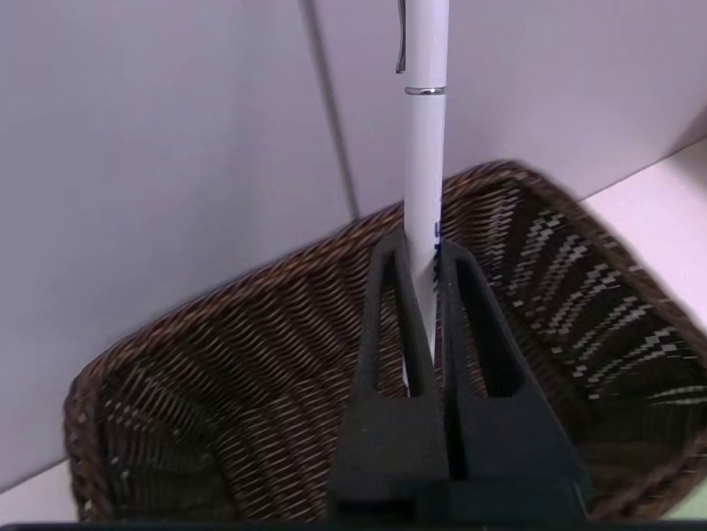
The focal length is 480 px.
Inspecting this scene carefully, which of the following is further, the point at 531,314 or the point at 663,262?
the point at 663,262

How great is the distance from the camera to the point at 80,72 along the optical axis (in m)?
0.157

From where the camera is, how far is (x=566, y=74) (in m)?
0.264

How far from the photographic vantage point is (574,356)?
0.972 feet

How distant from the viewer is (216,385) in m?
0.301

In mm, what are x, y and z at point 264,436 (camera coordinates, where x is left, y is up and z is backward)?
(59, -113, -319)

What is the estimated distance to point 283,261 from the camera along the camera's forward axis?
0.890ft

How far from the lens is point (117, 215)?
20.5cm

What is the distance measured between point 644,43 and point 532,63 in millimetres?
90

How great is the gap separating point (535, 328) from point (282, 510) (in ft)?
0.664

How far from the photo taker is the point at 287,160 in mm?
223

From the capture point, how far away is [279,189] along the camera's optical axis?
23.4 cm

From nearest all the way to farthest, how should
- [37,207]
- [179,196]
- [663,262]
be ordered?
1. [37,207]
2. [179,196]
3. [663,262]

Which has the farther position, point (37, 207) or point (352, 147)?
point (352, 147)

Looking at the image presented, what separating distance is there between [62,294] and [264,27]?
15.0 cm

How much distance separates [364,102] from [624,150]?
26.0 centimetres

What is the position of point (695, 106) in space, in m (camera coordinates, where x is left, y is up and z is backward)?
(-0.275, 0.128, -0.362)

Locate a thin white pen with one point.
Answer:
[424,133]
